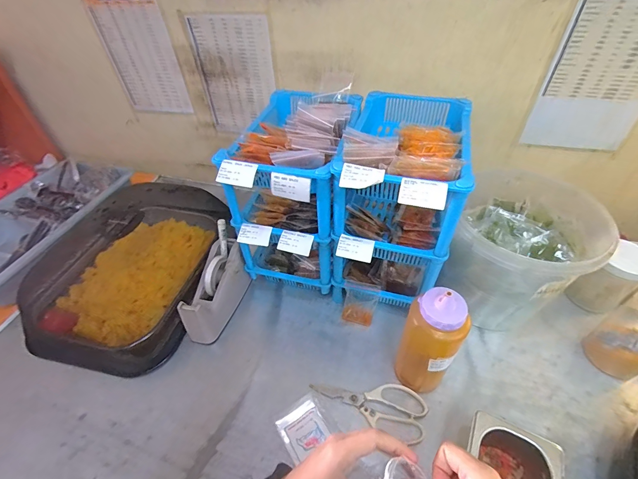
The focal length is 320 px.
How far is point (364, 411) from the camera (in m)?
0.541
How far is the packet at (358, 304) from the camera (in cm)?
64.8
